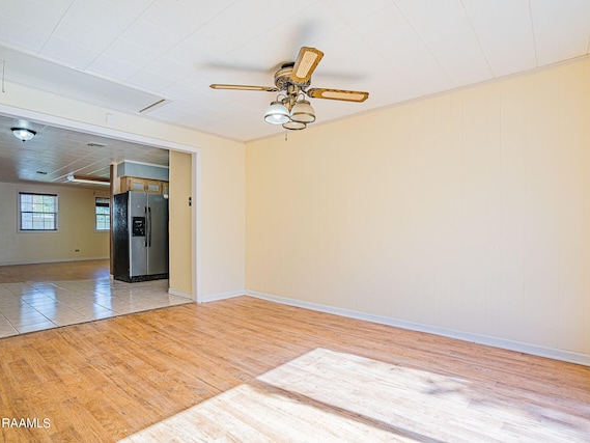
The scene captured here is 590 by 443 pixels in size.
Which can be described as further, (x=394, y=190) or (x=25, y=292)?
(x=25, y=292)

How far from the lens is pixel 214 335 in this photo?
3.57 m

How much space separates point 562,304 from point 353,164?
8.53ft

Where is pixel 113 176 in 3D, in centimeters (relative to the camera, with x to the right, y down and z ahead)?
(-414, -101, 755)

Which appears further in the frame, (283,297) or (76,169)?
(76,169)

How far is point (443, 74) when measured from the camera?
3.19m

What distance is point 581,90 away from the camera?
2.87 meters

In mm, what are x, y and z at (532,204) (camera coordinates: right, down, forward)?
(2195, -153, 3092)

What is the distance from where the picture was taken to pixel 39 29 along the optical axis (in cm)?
253

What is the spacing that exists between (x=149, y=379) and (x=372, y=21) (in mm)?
3133

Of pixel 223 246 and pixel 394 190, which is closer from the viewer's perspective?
pixel 394 190

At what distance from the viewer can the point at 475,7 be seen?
2244 millimetres

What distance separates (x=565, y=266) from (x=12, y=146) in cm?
850

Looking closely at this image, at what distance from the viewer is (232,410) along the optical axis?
83.1 inches

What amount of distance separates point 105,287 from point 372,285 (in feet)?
16.9

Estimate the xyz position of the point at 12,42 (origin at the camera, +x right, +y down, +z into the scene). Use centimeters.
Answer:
(-229, -145, 268)

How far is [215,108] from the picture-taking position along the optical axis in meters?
4.18

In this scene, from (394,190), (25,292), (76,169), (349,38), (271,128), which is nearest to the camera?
(349,38)

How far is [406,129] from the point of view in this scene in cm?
389

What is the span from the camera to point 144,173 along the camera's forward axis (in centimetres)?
742

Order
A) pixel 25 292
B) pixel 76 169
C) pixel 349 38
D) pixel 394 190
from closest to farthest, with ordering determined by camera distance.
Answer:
pixel 349 38 < pixel 394 190 < pixel 25 292 < pixel 76 169

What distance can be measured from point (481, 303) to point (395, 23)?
2.70 meters

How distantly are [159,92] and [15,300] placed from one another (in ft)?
13.8
